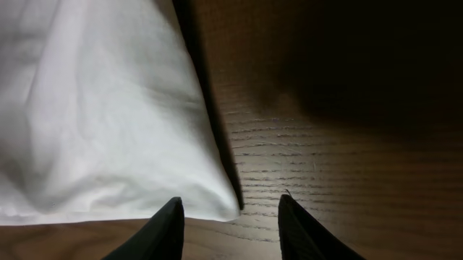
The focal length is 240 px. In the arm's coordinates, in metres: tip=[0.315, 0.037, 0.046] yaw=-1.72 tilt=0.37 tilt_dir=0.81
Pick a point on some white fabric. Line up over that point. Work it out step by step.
White fabric: at (108, 148)
Spot straight below the gripper: (258, 164)
Gap right in the picture ≈ -0.114 m
Gap up in the picture ≈ 0.001 m
Picture right, in the arm's axes = (cos(yaw), sin(yaw)) = (cos(-1.72), sin(-1.72)) = (-0.149, -0.989)
Picture up, in the arm's axes = (-sin(yaw), cos(yaw)) = (0.989, -0.149)
Move = gap right · picture right + gap up · picture up = -0.114 · (-0.149, -0.989) + 0.001 · (0.989, -0.149) = (0.018, 0.113) m
New position = tip + move = (0.315, 0.037) + (0.018, 0.113) = (0.333, 0.150) m
Distance to move = √(0.018² + 0.113²) = 0.114 m
Lined up before the move (within 0.02 m)? 0.114 ≥ 0.02, so no
